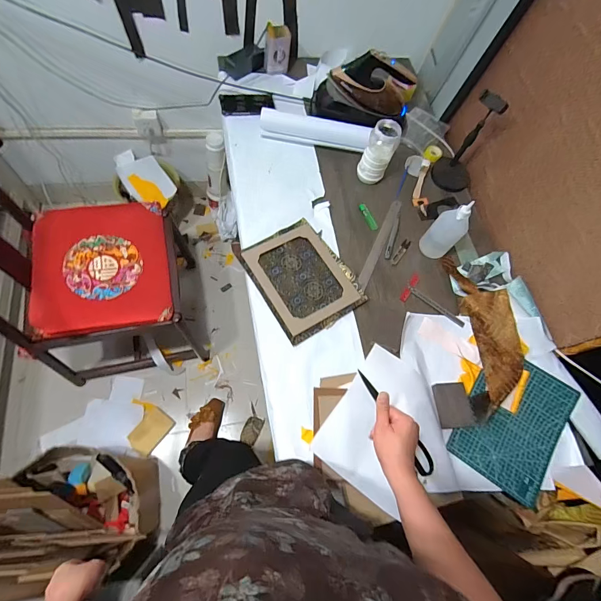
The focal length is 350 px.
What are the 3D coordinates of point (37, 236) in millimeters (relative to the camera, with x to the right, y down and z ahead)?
(-821, -200, 1087)

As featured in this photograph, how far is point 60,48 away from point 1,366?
3.638ft

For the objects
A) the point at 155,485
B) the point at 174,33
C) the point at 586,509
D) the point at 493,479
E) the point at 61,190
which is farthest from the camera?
the point at 61,190

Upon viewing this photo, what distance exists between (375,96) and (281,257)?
59.3 cm

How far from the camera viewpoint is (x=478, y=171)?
1075 millimetres

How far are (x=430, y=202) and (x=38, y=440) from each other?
1.57 m

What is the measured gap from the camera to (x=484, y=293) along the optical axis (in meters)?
0.89

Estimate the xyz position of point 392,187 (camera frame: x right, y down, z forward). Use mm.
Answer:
(277, -339, 1044)

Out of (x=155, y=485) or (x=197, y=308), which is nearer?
(x=155, y=485)

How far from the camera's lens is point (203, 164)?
1.62 m

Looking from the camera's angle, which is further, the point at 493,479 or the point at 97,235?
the point at 97,235

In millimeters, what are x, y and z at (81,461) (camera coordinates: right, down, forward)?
(-737, 543, 1174)

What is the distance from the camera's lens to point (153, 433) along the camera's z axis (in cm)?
134.1

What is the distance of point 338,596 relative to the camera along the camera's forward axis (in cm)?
24.0

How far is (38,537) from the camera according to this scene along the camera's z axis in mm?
1008

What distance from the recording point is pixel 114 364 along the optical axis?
1.40 m

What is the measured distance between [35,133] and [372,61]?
3.931 ft

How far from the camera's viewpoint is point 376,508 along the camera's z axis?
68.1 centimetres

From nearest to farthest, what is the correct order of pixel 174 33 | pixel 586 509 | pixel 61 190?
pixel 586 509, pixel 174 33, pixel 61 190

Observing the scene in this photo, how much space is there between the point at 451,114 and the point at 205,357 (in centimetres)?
127.0

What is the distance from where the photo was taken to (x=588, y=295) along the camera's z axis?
0.77 m

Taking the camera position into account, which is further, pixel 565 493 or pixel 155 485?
pixel 155 485

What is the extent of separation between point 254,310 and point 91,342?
88.7 centimetres
